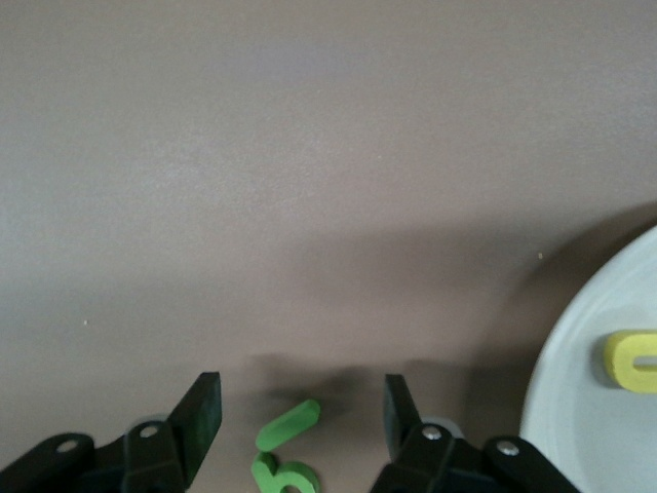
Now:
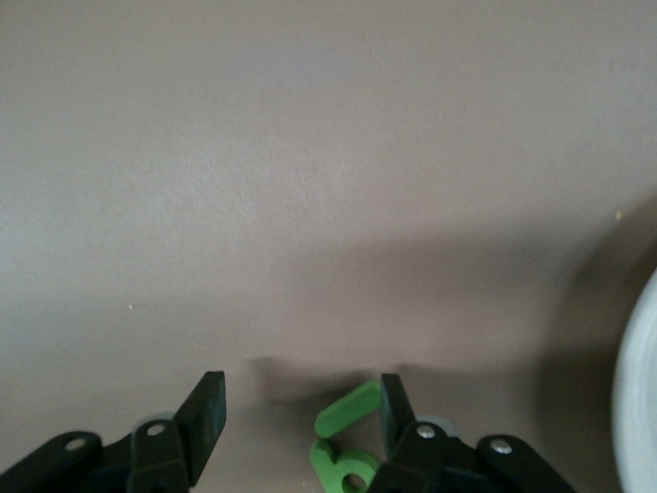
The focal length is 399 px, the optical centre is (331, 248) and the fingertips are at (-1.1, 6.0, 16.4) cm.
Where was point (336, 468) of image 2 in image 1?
[275, 480]
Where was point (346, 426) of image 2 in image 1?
[286, 440]
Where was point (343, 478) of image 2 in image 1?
[281, 488]
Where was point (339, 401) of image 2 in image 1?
[282, 416]
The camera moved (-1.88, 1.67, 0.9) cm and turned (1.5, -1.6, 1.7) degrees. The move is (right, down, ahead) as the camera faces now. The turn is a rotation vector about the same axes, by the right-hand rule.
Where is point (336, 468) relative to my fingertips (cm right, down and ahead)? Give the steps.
In image 1: (275, 480)
Lens distortion: small
With the camera's turn undone = (275, 480) rotated by (-1.5, 1.6, -1.7) degrees = (293, 495)
Parallax in x = 293 − 336 = -43 px
Pixels from centre = 293 − 331 = -38 px
Depth = (focal length × move right − pixels from centre × move ahead) / parallax = (399 × (-1.88) − (-38) × 0.9) / (-43) = (-750.12 − (-34.2)) / (-43) = -715.92 / (-43) = 16.6 cm
Right of the camera = (x − centre x) × depth / focal length = (336 − 331) × 16.6 / 399 = 0.2 cm
Down from the camera = (y − centre y) × depth / focal length = (468 − 248) × 16.6 / 399 = 9.2 cm
From the fingertips = (right, down, depth) − fingertips = (0.2, 9.2, 16.6) − (-1.1, 6.0, 16.4) = (1.3, 3.2, 0.2) cm
Would closing now pinch that exact spot? no
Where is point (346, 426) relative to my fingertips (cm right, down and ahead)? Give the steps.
In image 1: (286, 440)
Lens distortion: small
With the camera's turn undone = (286, 440) rotated by (-1.5, 1.6, -1.7) degrees = (303, 454)
Parallax in x = 303 − 346 = -43 px
Pixels from centre = 303 − 331 = -28 px
Depth = (focal length × move right − pixels from centre × move ahead) / parallax = (399 × (-1.88) − (-28) × 0.9) / (-43) = (-750.12 − (-25.2)) / (-43) = -724.92 / (-43) = 16.9 cm
Right of the camera = (x − centre x) × depth / focal length = (346 − 331) × 16.9 / 399 = 0.6 cm
Down from the camera = (y − centre y) × depth / focal length = (426 − 248) × 16.9 / 399 = 7.5 cm
From the fingertips = (right, down, depth) − fingertips = (0.6, 7.5, 16.9) − (-1.1, 6.0, 16.4) = (1.7, 1.5, 0.5) cm
Would closing now pinch that exact spot? maybe
